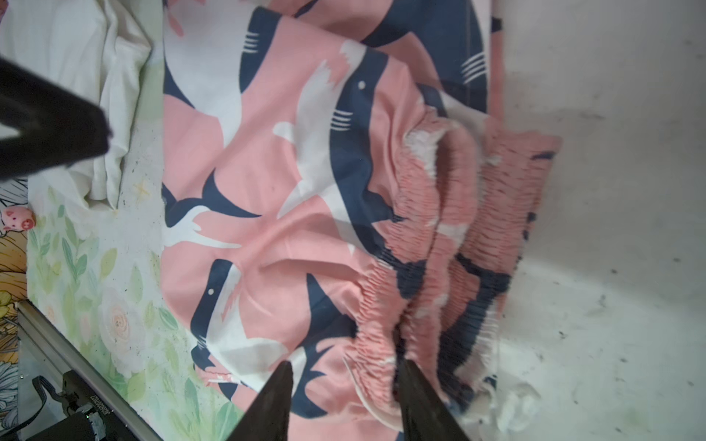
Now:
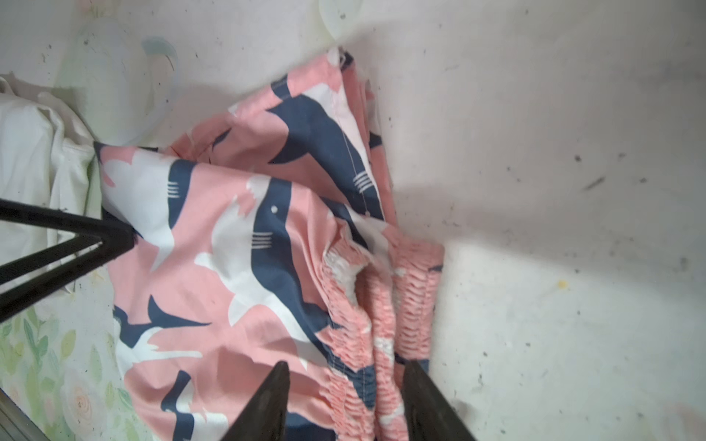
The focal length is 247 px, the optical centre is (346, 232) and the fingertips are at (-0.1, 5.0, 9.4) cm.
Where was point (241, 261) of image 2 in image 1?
[319, 137]
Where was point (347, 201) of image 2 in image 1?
[445, 91]
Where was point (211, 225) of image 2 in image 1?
[296, 90]
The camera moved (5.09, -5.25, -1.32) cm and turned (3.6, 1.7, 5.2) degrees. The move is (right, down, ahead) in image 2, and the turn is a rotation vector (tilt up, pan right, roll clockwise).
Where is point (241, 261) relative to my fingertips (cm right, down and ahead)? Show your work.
In image 1: (319, 137)
Lens distortion: small
Without the rotation = (319, 137) rotated by (-3.6, -1.7, -5.2) degrees = (305, 157)
Parallax in y = 157 - 261 = -104 px
Pixels from centre = 157 - 232 = -75 px
Depth = (focal length * move down - pixels from centre * move ahead) / parallax = (247 * (-5.25) - (-75) * (-1.32)) / (-104) = (-1296.75 - 99) / (-104) = -1395.75 / (-104) = 13.4 cm
Right of the camera = (x - centre x) * depth / focal length = (241 - 346) * 13.4 / 247 = -5.7 cm
Down from the camera = (y - centre y) * depth / focal length = (261 - 232) * 13.4 / 247 = 1.6 cm
From the fingertips = (right, down, depth) - fingertips = (-5.7, 1.6, 13.4) - (-0.1, 5.0, 9.4) = (-5.6, -3.4, 4.0) cm
Is that point where the fingertips would close? no
